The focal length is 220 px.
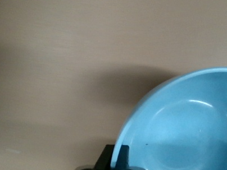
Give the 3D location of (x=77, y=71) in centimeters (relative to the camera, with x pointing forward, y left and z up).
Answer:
(19.5, 3.2, 1.2)

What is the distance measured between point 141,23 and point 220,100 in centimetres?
9.3

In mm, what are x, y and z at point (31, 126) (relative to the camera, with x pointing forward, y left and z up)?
(199, 73, -38)

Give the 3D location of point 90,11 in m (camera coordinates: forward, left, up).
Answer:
(0.192, 0.020, 0.064)

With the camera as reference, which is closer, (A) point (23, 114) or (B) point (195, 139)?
(B) point (195, 139)

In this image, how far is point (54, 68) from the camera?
195mm

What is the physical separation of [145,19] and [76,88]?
0.09m

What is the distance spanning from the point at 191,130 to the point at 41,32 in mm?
153

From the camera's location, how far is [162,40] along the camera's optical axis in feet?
0.63

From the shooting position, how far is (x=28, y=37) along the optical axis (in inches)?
7.64

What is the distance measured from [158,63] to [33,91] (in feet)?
0.37

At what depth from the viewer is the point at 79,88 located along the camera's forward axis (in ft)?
0.64

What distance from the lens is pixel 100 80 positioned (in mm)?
195

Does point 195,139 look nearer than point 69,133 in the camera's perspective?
Yes

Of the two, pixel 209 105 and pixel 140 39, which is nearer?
pixel 209 105

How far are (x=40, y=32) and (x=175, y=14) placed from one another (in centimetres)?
11.9

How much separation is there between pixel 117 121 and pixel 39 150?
0.246ft

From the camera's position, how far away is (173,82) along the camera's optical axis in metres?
0.13

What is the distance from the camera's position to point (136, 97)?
196 millimetres

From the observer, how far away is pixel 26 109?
198 millimetres

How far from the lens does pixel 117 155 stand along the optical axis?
0.13 m
